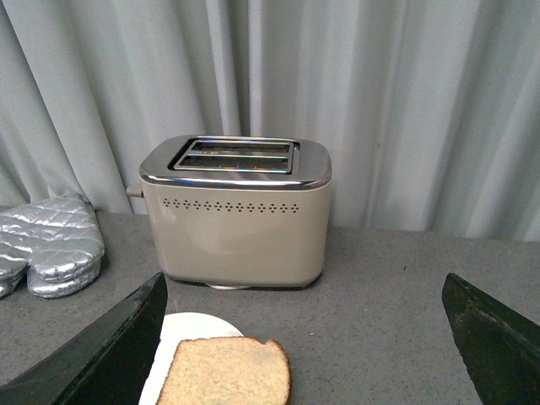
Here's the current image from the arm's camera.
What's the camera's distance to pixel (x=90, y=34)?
approximately 53.5 cm

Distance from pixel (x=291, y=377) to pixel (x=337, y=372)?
approximately 6.7 cm

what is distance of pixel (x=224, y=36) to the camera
approximately 50.0 cm

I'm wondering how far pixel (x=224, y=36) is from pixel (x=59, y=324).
approximately 46.4 cm

